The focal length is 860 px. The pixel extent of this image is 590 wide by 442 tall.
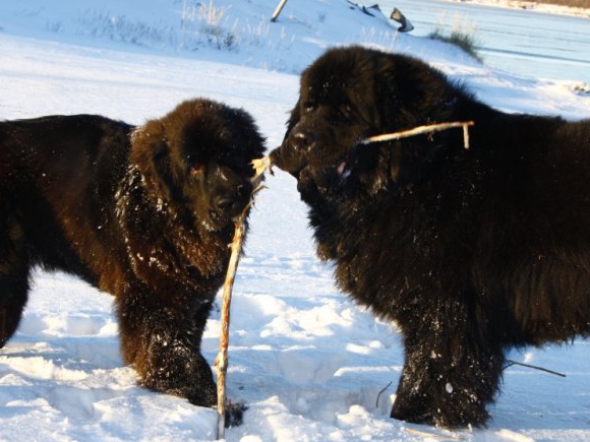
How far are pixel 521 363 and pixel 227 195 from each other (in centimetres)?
203

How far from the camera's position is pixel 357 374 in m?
4.57

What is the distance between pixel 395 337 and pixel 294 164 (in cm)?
176

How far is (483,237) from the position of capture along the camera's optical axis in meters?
3.79

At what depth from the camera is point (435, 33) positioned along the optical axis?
82.0ft

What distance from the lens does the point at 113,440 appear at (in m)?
3.11

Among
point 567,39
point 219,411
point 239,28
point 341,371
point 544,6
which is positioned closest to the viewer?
point 219,411

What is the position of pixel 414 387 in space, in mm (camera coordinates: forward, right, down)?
(3896, 544, 760)

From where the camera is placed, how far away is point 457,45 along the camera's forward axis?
23.7 meters

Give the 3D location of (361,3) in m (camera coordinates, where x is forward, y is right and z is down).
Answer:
(37.68, 2.93, -9.57)

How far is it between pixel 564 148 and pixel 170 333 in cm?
197

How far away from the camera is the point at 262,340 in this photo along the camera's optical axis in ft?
16.1

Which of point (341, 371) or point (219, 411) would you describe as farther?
point (341, 371)

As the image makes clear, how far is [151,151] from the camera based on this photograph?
13.2ft

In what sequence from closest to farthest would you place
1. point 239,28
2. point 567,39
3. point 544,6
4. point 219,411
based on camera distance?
point 219,411
point 239,28
point 567,39
point 544,6

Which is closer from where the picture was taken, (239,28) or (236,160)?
(236,160)

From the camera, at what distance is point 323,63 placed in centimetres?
386

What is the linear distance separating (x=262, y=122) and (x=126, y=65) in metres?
3.22

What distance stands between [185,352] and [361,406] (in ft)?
2.80

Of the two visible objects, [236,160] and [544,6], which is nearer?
[236,160]

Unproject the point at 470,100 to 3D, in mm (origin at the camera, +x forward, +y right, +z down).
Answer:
(4000, 818, -565)

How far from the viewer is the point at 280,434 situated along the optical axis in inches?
132

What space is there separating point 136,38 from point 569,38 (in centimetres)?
2300
